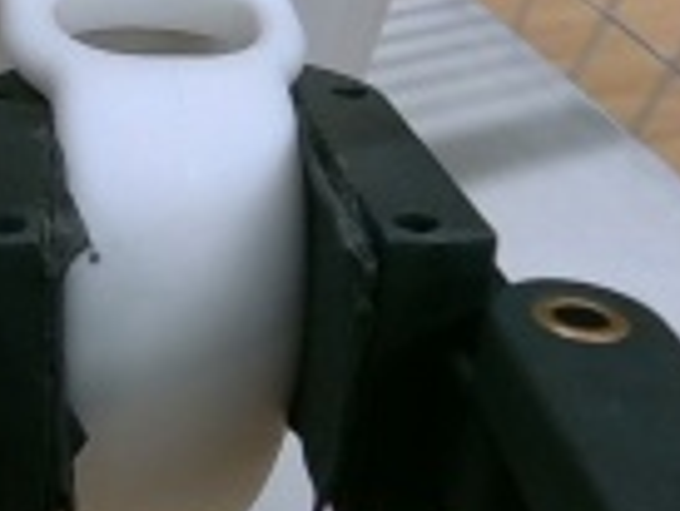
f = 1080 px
Prompt: Give the depth of the spot at pixel (47,444) relative to the camera. (in centimetres) Roughly is fine. Number only.
Response: 8

Prompt: How far does the spot at pixel (429,265) lie from the point of view of this shot? (in centimetres) Roughly is fine. Number only.
Response: 8

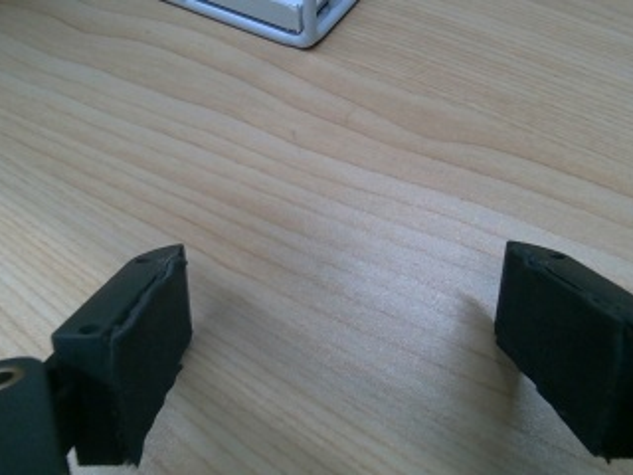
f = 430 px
Prompt: Give the depth of the rack at (285,20) relative to the camera. (in centimetres) Roughly is fine. Number only.
Response: 15

Prompt: How far does the spot at pixel (455,444) lie from the point of view of this shot? (in centimetres) Roughly is fine. Number only.
Response: 9

